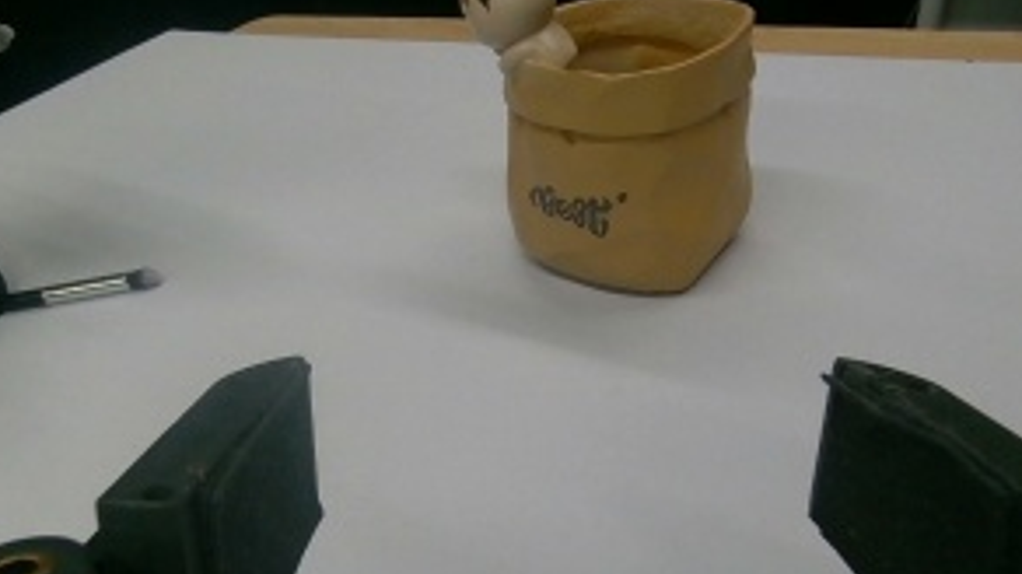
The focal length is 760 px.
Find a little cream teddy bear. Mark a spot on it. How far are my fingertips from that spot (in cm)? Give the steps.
Where the fingertips would meet: pixel (559, 421), depth ≈ 11.2 cm
Little cream teddy bear: pixel (509, 1), depth ≈ 22.0 cm
Forward = object depth - fingertip depth = 22.0 - 11.2 = 10.8 cm
Right of the fingertips ≈ -0.6 cm
Down from the fingertips ≈ -11.6 cm
Total distance = sqrt(forward^2 + right^2 + down^2) = sqrt(10.8^2 + (-0.6)^2 + (-11.6)^2) = 15.9 cm
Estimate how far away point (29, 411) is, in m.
0.274
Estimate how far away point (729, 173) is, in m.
0.241
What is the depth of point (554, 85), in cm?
22.3
